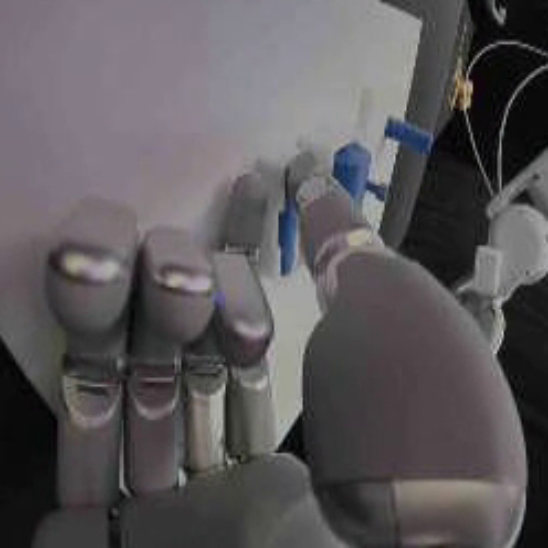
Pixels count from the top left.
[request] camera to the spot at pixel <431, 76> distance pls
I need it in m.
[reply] 0.401 m
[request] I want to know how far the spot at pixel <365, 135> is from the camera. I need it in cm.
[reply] 22.3 cm
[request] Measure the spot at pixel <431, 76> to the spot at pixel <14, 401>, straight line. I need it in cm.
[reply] 55.3 cm
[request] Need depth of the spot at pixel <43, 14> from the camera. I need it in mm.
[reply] 45 mm
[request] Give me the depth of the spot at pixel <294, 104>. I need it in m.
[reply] 0.137 m
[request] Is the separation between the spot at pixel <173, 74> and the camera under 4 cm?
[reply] no
